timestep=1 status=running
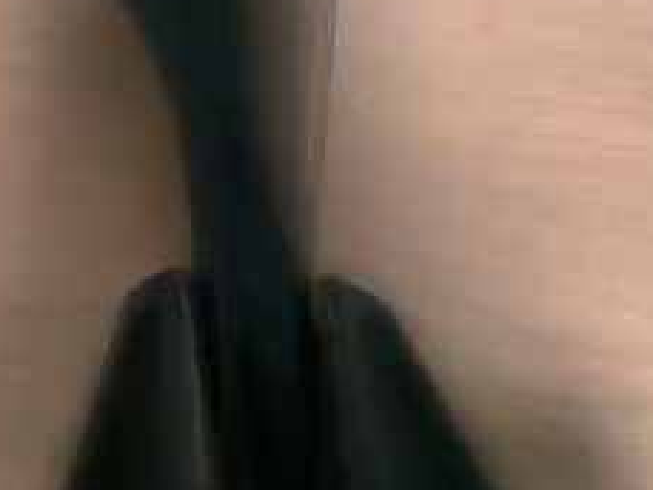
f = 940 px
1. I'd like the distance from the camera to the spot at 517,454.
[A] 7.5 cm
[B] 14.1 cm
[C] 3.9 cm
B
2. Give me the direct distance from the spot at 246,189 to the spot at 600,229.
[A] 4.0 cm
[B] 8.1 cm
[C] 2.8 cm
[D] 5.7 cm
D
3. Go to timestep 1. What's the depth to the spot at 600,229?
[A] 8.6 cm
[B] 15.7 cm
B
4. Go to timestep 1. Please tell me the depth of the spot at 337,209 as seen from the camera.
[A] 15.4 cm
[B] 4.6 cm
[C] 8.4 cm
A
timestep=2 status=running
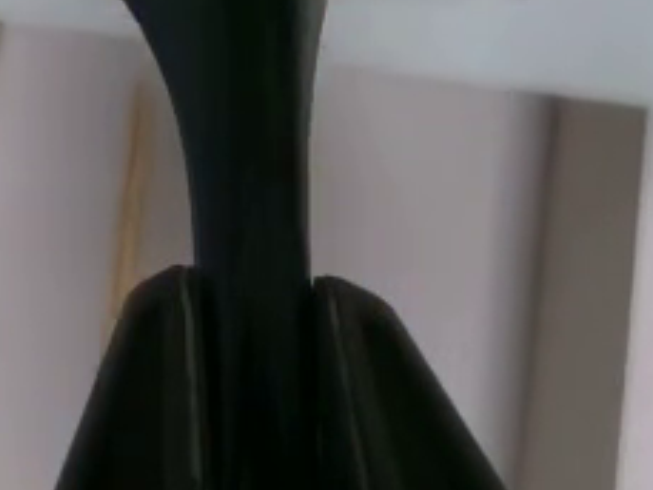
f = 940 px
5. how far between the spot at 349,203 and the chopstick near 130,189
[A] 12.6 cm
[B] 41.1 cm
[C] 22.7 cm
A
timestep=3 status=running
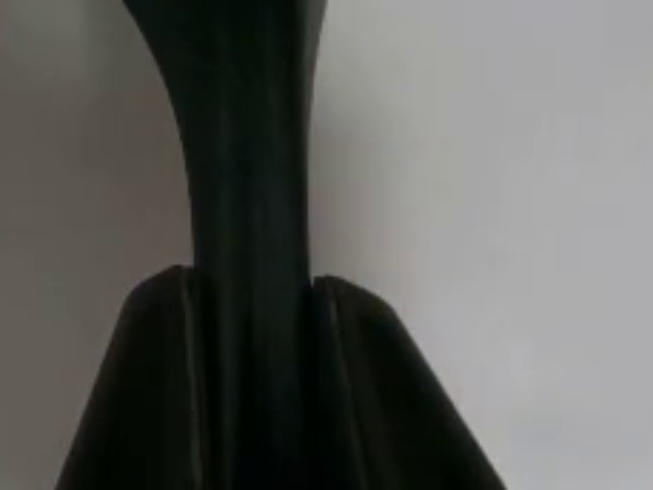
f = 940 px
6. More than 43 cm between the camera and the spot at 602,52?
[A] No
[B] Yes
A
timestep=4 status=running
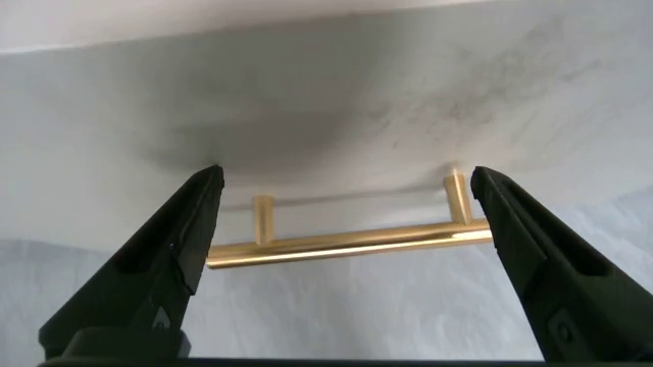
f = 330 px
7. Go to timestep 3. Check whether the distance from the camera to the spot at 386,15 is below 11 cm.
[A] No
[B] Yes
A
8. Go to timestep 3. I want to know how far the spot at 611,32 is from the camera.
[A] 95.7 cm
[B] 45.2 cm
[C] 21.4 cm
C
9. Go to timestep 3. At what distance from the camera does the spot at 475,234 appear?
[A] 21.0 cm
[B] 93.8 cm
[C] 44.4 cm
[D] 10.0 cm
A
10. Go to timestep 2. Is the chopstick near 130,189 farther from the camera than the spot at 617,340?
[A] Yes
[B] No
A
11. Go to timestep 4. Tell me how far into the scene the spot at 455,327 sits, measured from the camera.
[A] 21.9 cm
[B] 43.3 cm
A
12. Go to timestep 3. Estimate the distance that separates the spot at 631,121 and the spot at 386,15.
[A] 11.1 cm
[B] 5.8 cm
B
